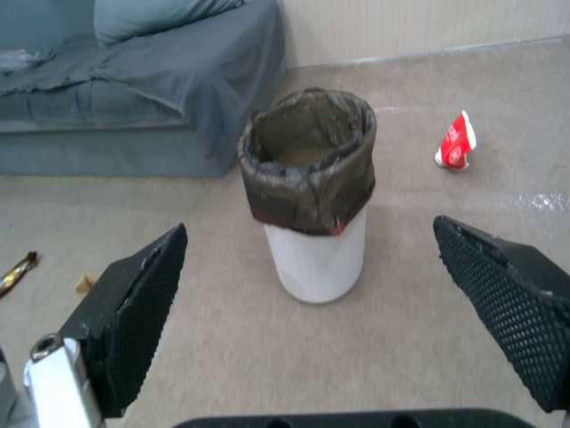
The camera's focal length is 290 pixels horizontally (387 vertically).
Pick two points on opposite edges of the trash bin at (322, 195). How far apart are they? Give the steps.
Real span ≈ 21.2 cm
Opposite edges: (247, 194), (370, 197)
Span in pixels = √((370 - 247)² + (197 - 194)²) = 123 px
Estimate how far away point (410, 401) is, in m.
0.451
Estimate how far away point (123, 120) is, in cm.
95.1
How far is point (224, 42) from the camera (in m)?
0.957
